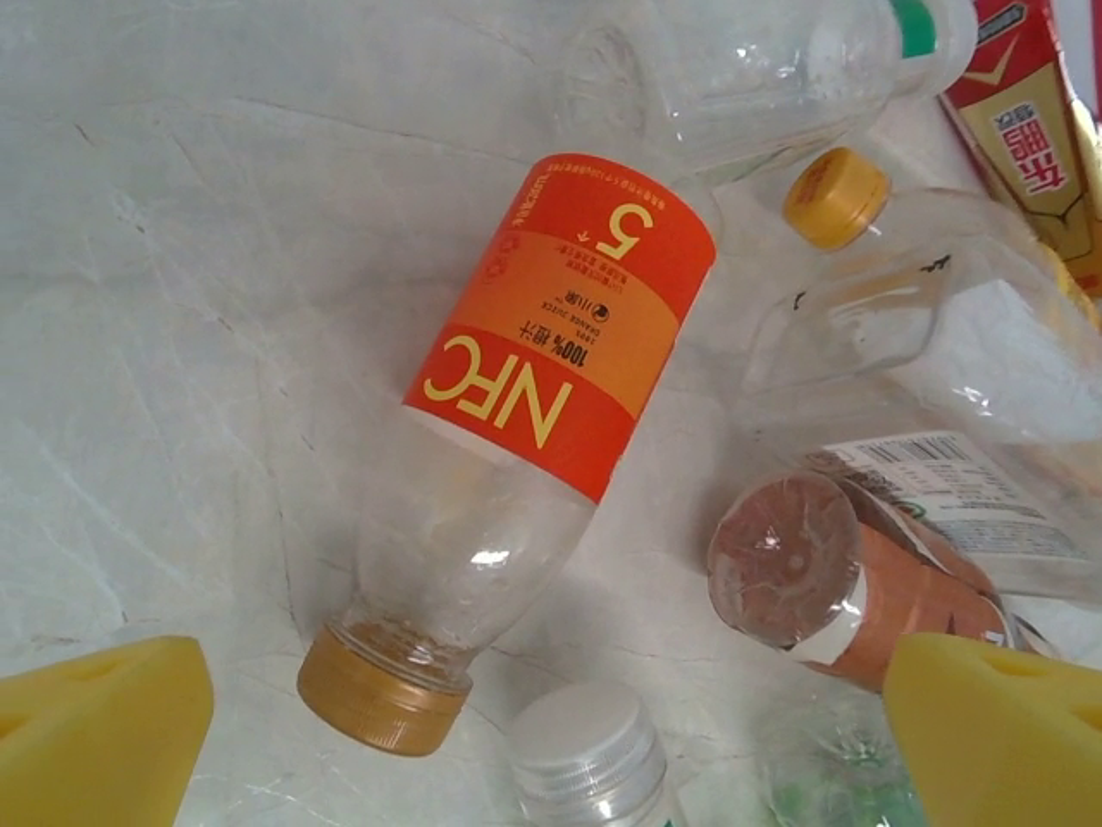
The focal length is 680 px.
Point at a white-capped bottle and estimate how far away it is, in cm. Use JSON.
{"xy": [586, 767], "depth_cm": 16.4}
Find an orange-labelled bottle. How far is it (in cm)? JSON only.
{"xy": [560, 354], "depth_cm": 15.6}
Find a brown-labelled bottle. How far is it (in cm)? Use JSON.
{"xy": [861, 593], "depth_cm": 17.7}
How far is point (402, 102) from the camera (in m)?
0.209
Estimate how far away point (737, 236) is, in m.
0.253
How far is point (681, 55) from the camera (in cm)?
17.7
